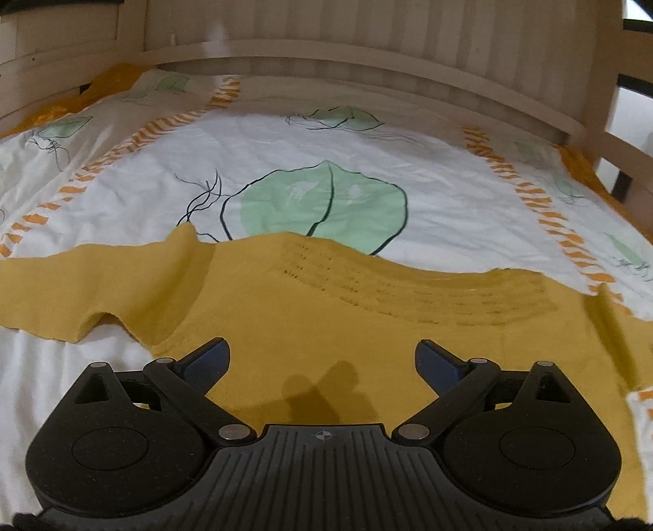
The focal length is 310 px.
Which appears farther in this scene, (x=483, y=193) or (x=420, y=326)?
(x=483, y=193)

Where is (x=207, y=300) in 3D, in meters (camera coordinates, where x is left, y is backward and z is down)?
(0.087, -0.219, 0.020)

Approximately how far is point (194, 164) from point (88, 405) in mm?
436

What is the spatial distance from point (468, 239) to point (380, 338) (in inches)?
7.60

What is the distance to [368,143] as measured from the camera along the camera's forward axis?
0.564m

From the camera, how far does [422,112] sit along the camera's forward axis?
0.816m

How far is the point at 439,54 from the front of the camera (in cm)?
76.6

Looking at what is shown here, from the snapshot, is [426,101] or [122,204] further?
[426,101]

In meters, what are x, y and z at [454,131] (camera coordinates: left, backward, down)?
(-0.393, -0.777, -0.423)

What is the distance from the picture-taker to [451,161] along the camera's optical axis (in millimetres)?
550

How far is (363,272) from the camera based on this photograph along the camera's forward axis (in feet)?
0.840

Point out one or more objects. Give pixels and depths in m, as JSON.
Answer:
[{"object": "leaf-print sheet", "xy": [286, 155], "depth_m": 0.480}, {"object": "mustard sweater", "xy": [326, 310], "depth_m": 0.220}, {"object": "headboard", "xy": [366, 53], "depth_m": 0.781}]

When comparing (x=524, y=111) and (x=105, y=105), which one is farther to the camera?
(x=524, y=111)

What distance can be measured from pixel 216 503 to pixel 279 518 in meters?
0.011

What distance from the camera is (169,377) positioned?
0.081 metres

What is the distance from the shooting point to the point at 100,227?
0.272 metres

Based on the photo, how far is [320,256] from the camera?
0.272m

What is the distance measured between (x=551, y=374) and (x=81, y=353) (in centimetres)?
25.7
